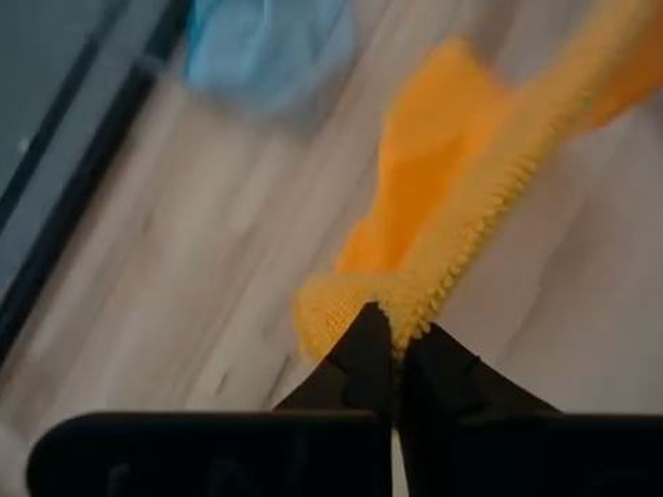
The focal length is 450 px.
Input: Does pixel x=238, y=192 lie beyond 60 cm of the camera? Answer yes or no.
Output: no
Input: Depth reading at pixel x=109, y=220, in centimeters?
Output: 42.7 cm
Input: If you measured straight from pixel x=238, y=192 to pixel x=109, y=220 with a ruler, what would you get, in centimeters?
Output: 13.2 cm
